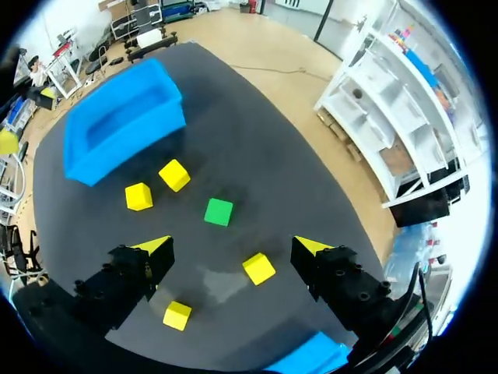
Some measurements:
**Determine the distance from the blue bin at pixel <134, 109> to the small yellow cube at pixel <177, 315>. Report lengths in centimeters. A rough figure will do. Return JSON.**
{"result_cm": 37}

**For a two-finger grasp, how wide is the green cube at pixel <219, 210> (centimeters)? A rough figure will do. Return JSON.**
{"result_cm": 3}

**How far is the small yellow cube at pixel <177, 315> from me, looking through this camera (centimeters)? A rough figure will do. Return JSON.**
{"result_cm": 15}

